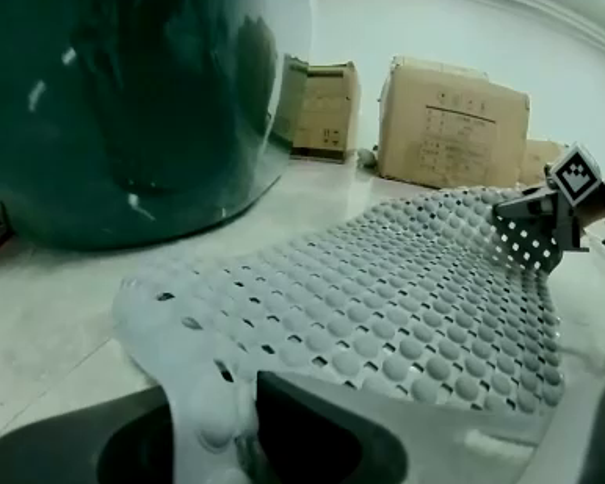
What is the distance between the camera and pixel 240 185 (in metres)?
0.375

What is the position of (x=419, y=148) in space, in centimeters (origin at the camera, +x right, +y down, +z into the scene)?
(45.7, -35.6, 88.9)

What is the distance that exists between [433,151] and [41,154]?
109.1cm

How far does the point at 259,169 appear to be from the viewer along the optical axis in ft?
1.476

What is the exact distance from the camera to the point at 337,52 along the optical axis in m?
2.754

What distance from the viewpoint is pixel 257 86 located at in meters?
0.324

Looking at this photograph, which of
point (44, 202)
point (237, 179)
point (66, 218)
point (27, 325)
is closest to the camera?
point (27, 325)

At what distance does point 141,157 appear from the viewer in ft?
0.732

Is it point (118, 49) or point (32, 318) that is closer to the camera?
point (32, 318)

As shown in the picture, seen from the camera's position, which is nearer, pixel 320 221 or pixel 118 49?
pixel 118 49

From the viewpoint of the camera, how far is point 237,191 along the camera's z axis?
372 millimetres

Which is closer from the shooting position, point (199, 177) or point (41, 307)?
point (41, 307)

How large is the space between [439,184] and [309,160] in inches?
27.21

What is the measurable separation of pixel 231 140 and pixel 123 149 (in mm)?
147

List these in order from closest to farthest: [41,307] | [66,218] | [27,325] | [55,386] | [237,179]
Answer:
[55,386]
[27,325]
[41,307]
[66,218]
[237,179]

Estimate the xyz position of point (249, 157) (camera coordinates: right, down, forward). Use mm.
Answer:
(-83, -143, 379)

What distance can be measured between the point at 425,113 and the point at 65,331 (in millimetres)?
1114

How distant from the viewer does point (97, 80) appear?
153 mm

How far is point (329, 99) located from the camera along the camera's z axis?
1.187 m

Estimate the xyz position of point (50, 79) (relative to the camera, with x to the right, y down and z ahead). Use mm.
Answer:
(-225, -169, 121)

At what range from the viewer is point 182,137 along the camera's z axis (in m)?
0.247

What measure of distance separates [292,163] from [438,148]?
2.056 feet
